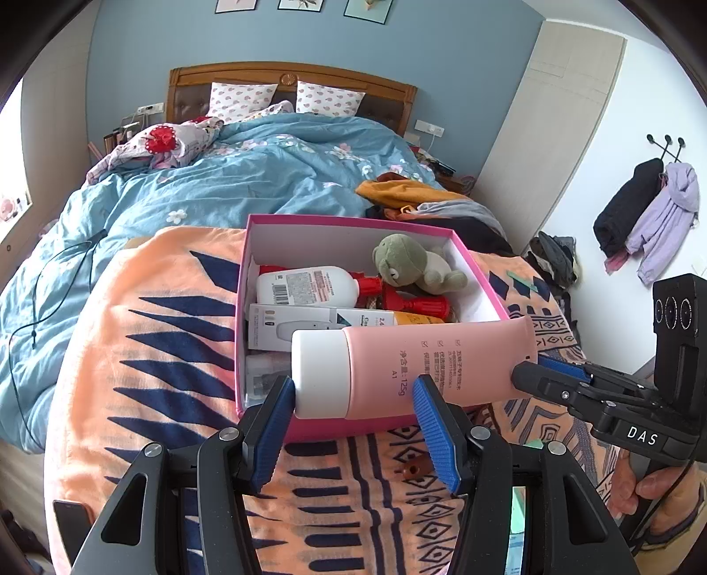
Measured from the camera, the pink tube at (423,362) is 4.9 inches away.
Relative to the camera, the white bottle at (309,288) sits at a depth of 12.1 inches.
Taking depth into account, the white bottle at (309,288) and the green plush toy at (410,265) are 4.9 inches apart.
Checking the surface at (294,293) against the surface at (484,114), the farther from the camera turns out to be the surface at (484,114).
